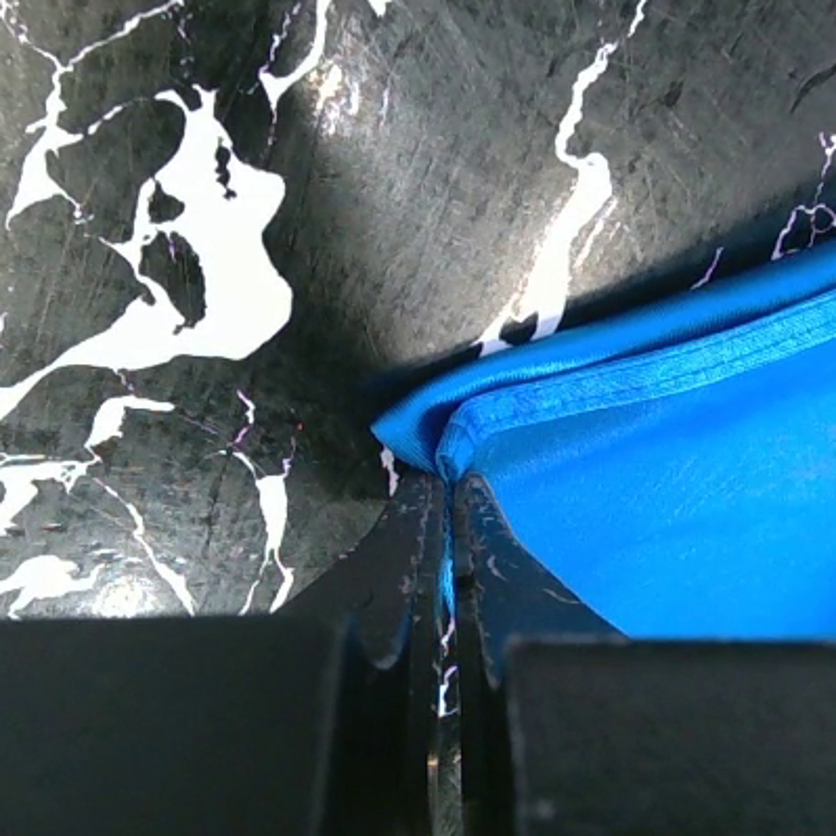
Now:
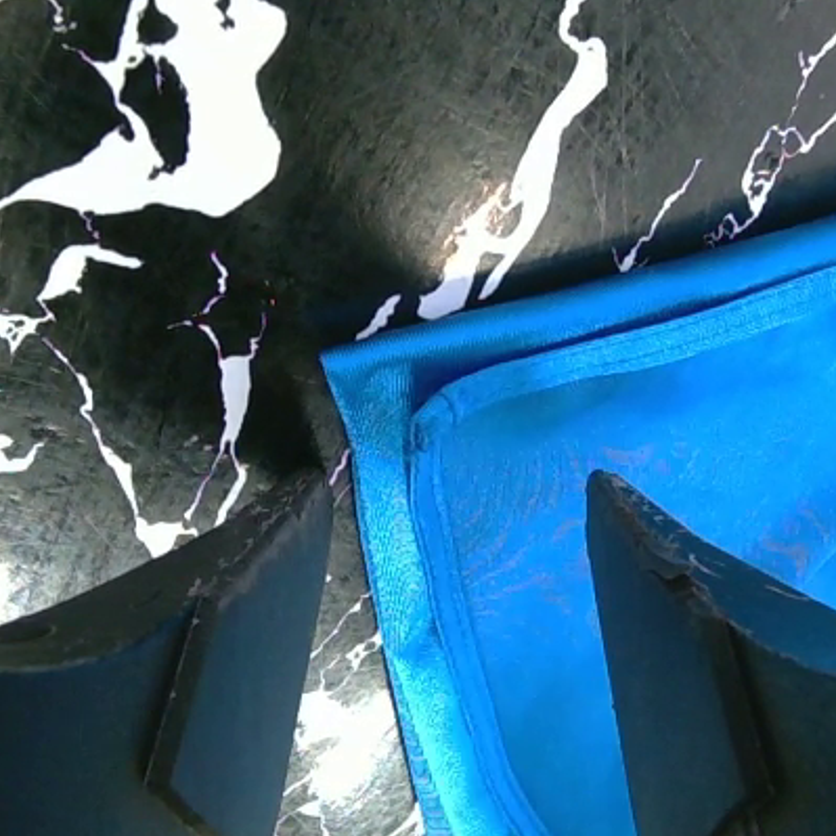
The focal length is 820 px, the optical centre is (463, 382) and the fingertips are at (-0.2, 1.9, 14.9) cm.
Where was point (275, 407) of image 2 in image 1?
[314, 516]
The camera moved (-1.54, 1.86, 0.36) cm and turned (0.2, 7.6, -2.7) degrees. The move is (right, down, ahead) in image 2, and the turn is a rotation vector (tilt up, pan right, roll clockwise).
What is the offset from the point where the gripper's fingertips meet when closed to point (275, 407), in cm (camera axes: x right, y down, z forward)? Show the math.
Same point in image 1: (314, 516)
Lens distortion: small
With the camera's turn undone = (314, 516) rotated by (-0.2, -7.6, 2.7) degrees = (192, 514)
Disparity in y = 514 − 407 = 107 px
Pixels from centre = 514 − 382 = 132 px
Depth = (focal length × move down − pixels from centre × move ahead) ÷ disparity = (820 × 1.86 − 132 × 0.36) ÷ 107 = (1525.2 − 47.52) ÷ 107 = 1477.68 ÷ 107 = 13.8 cm
Right of the camera = (x − centre x) × depth ÷ focal length = (275 − 463) × 13.8 ÷ 820 = -3.2 cm
Down from the camera = (y − centre y) × depth ÷ focal length = (407 − 382) × 13.8 ÷ 820 = 0.4 cm
Offset = (right, down, depth) − fingertips = (-3.2, 0.4, 13.8) − (-0.2, 1.9, 14.9) = (-3.0, -1.5, -1.1) cm
Would closing now pinch that exact spot? maybe
